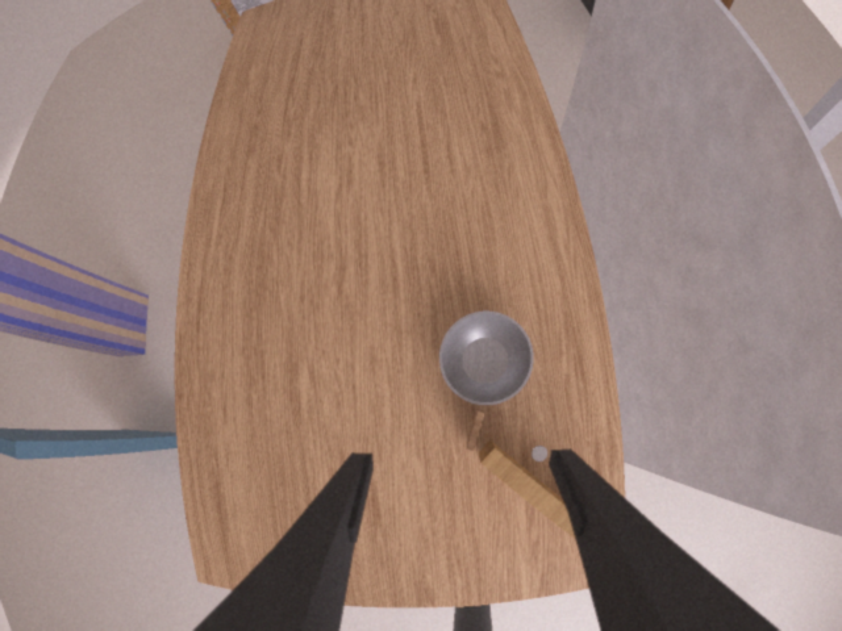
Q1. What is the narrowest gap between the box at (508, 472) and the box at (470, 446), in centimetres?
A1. 1.2

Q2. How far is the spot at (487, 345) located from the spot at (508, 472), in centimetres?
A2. 16.1

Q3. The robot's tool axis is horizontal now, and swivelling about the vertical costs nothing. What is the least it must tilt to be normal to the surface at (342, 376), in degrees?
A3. 90

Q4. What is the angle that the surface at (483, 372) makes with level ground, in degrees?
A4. 0

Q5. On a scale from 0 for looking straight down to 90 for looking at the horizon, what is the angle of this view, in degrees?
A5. 14

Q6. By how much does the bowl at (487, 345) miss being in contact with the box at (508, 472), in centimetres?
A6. 4.3

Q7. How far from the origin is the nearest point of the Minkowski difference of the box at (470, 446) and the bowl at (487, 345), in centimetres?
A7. 0.6

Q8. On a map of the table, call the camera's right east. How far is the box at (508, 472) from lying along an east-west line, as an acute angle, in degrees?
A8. 41

